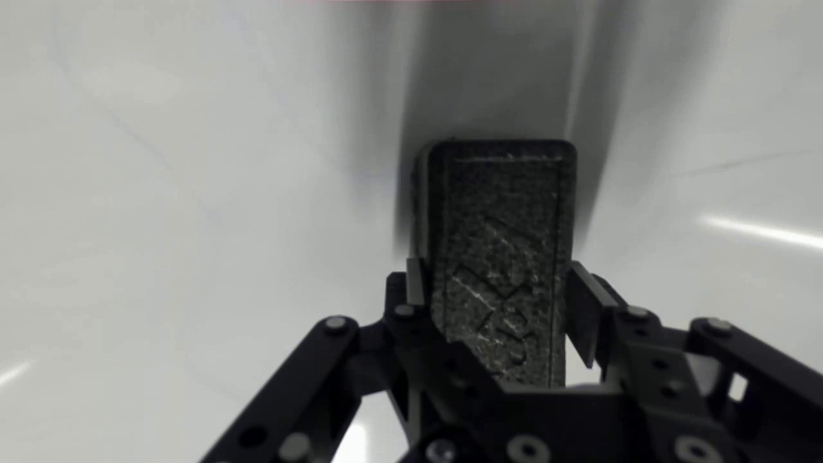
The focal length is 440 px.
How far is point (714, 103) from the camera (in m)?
0.167
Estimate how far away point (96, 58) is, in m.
0.153
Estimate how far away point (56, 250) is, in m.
0.165
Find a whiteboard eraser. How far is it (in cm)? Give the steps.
Position in the image: (504, 193)
Opposite edges: (425, 258), (567, 264)
Size in pixels = √((567 - 425)² + (264 - 258)²) = 142 px
Real size ≈ 4.9 cm
Distance = focal length · real size / size in pixels = 440 · 4.9 / 142 = 15.2 cm
